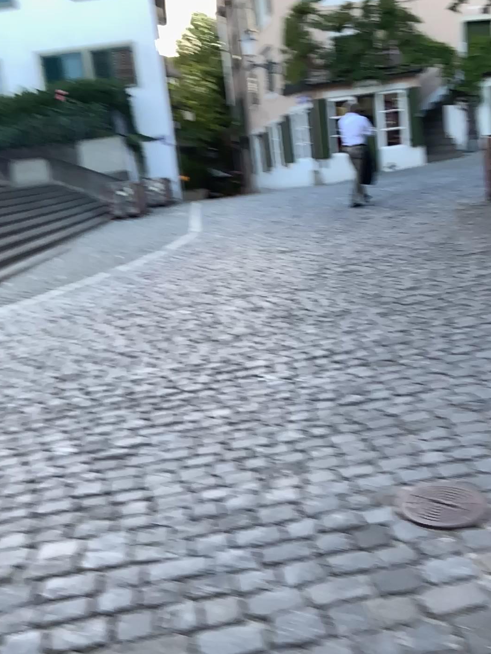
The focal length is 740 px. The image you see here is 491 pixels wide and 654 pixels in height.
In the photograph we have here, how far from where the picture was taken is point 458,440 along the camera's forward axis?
10.0 ft

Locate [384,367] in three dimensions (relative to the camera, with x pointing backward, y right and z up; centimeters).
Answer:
(-413, 78, -23)

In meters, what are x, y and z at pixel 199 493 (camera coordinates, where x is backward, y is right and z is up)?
(-2.89, -0.18, -0.65)

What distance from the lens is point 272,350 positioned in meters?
4.78

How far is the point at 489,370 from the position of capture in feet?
12.6

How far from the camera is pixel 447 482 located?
270cm

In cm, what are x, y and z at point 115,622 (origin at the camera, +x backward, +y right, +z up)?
(-210, -37, -85)

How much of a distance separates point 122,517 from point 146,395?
1488mm

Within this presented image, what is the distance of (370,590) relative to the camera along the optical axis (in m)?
2.11

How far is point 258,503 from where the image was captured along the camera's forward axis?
9.00 ft

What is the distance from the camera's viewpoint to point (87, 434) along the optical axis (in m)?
3.71

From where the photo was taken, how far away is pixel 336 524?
8.25 feet

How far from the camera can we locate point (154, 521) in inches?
106
